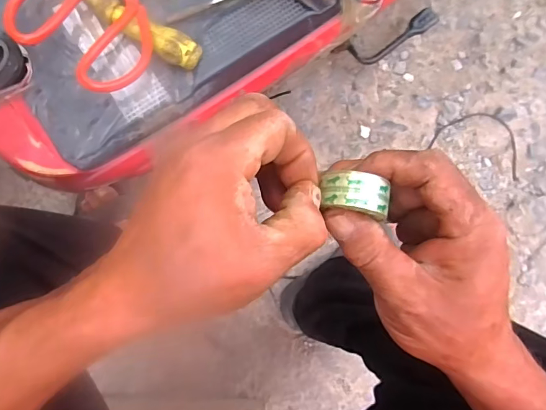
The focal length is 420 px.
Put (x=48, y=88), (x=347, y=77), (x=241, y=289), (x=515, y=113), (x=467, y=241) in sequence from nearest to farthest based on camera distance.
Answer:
(x=241, y=289) < (x=467, y=241) < (x=48, y=88) < (x=347, y=77) < (x=515, y=113)

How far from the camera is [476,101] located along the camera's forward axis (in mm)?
903

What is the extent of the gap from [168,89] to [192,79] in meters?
0.026

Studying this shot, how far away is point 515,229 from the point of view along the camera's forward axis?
0.905 m

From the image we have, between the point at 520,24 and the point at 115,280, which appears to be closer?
the point at 115,280

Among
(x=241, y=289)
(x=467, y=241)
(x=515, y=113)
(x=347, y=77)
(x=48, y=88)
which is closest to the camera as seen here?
(x=241, y=289)

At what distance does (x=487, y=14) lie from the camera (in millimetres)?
889

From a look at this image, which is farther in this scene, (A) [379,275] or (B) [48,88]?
(B) [48,88]

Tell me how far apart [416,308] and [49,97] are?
1.199 feet

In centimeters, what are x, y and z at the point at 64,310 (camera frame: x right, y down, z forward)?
(-10.3, 5.1, 19.9)

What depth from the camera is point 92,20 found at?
1.292ft

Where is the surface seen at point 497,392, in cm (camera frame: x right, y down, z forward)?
(11.6, 9.8, 24.7)

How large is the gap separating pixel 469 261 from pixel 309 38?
33.1 cm

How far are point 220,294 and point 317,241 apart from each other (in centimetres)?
5.1

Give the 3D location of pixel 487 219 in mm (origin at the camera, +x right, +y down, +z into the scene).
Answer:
(103, 6, 222)

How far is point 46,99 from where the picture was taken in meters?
0.385

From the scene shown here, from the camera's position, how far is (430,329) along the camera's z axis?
23.0cm

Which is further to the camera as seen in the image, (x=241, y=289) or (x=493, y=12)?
(x=493, y=12)

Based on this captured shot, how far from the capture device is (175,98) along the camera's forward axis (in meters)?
0.416

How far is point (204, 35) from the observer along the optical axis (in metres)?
0.410

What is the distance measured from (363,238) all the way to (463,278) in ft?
0.167

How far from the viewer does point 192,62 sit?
0.398m

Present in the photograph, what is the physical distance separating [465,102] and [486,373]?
2.519ft
